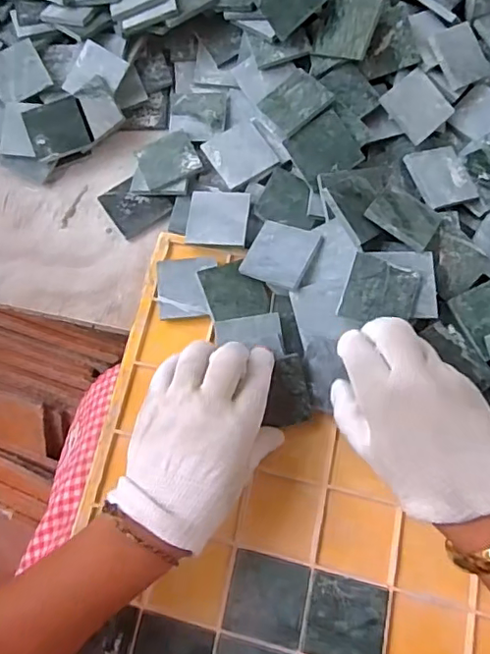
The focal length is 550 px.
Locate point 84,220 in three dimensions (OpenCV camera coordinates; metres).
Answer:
(-0.139, -0.093, 0.460)

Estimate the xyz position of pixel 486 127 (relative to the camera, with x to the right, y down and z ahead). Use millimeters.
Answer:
(193, -163, 453)

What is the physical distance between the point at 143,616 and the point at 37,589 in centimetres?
9.6

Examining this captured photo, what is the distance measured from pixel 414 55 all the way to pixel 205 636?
45.2 centimetres

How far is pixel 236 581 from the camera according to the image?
38.3 centimetres

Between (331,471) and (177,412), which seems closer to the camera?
(177,412)

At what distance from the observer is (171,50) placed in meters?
0.49

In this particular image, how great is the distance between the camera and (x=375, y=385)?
1.087ft

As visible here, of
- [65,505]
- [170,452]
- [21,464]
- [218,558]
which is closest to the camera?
[170,452]

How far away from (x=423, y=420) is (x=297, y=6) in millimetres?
330

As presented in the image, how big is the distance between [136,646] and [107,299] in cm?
24.3

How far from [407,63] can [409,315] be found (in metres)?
0.21

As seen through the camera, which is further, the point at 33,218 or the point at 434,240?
the point at 33,218

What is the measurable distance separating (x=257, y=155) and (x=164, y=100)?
11.1 cm

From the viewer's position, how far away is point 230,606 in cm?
38.0

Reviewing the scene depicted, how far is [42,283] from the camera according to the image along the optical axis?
443 millimetres

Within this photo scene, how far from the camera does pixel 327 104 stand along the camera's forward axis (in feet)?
1.41

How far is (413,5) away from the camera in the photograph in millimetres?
462

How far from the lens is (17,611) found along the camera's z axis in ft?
0.98

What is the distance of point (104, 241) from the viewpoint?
45.4 cm

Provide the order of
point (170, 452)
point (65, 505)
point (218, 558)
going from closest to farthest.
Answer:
point (170, 452), point (218, 558), point (65, 505)

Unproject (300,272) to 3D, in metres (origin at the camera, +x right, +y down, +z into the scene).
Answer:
(0.040, -0.041, 0.407)

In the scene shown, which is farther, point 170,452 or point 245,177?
point 245,177
